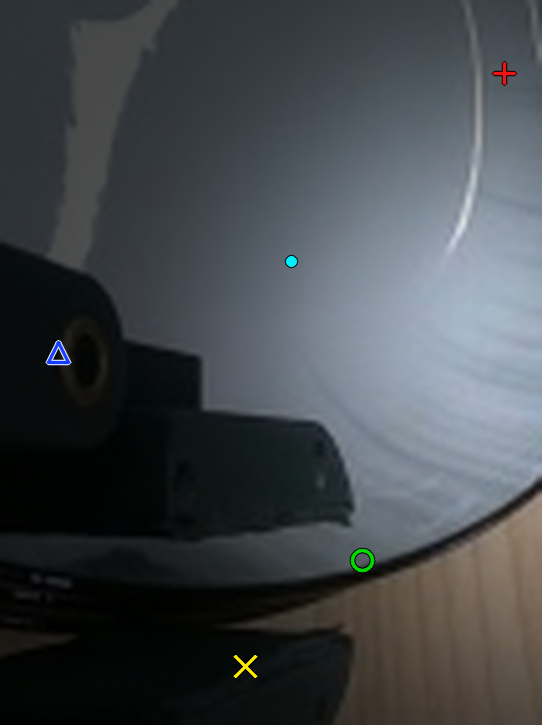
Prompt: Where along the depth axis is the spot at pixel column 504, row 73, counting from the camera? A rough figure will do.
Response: 18 cm

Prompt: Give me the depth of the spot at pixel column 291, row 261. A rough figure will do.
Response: 17 cm

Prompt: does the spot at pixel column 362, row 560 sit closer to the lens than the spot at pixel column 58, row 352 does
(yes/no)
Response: No

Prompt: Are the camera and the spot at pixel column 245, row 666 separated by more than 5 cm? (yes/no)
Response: Yes

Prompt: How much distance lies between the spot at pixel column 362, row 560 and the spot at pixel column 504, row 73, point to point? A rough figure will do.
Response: 11 cm

